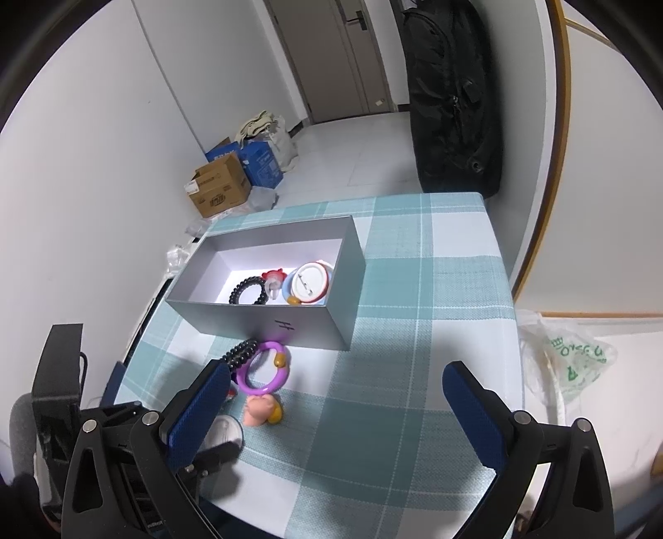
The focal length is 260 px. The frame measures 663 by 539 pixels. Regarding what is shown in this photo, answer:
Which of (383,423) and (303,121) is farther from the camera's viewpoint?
(303,121)

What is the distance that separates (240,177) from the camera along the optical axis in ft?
3.583

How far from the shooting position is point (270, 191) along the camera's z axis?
1221 millimetres

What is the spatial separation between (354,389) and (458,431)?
8.4cm

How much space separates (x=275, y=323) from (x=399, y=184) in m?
1.093

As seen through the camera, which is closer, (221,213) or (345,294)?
(345,294)

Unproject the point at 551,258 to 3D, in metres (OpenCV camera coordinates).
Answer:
(0.358, -0.050, 0.314)

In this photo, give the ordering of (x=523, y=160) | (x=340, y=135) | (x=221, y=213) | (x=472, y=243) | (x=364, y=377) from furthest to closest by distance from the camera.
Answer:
(x=340, y=135), (x=221, y=213), (x=523, y=160), (x=472, y=243), (x=364, y=377)

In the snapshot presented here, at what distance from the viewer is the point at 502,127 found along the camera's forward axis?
0.307m

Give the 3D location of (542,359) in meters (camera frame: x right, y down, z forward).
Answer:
(0.514, 0.179, 0.470)

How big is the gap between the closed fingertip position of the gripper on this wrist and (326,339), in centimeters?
6.5

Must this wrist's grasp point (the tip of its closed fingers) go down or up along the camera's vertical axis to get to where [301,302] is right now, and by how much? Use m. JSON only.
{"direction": "up", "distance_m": 0.022}

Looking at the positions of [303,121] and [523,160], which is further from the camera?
[303,121]

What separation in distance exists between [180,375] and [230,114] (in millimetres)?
1696

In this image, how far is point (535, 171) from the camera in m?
0.233

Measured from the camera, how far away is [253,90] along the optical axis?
1432 mm

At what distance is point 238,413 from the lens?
18.9cm

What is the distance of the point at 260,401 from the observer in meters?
0.171

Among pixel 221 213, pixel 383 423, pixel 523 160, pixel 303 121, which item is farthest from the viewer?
pixel 303 121

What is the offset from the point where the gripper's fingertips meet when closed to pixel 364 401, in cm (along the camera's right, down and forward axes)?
(1.8, 4.6, 4.4)

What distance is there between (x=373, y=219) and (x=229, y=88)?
171.3 centimetres

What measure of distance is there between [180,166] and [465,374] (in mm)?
1410

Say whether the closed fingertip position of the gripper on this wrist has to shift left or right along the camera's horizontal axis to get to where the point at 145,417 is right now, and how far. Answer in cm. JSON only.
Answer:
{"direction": "left", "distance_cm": 6.6}

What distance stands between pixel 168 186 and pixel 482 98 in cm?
126.7

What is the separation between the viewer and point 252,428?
17.7 cm

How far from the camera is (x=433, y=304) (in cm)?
20.7

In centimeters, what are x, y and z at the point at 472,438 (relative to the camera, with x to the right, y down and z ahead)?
(4.8, 5.4, 7.0)
